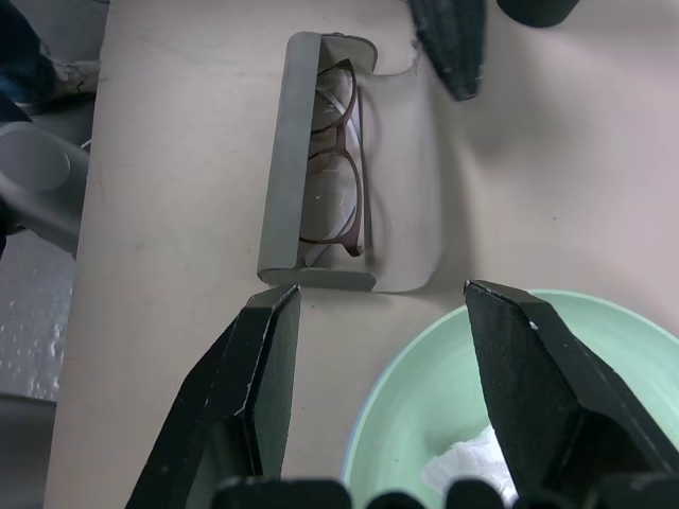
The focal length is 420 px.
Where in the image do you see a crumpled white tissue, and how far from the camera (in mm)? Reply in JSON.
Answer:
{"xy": [466, 463], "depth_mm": 179}

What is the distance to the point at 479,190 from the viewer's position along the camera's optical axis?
24.0 cm

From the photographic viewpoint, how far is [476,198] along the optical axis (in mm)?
238

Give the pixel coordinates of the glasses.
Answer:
(337, 163)

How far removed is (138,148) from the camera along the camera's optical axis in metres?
0.23

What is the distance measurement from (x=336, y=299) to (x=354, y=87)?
0.427ft

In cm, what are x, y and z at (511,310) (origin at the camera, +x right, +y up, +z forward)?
(3.4, -1.0, 7.9)

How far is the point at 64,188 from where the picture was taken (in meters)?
0.35

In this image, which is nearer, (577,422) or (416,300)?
(577,422)

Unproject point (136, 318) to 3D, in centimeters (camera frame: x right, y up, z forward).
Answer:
(-9.5, -3.0, 19.8)

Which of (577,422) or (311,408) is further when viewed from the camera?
(311,408)

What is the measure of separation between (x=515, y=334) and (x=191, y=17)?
0.28m

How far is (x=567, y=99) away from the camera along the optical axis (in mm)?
273

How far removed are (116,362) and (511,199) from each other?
0.740 feet

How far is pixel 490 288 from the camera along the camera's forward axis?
0.300 ft

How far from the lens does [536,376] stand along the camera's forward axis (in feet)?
0.23

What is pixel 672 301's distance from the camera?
22.9 cm

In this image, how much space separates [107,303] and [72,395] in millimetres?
42

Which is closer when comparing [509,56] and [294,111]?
[294,111]
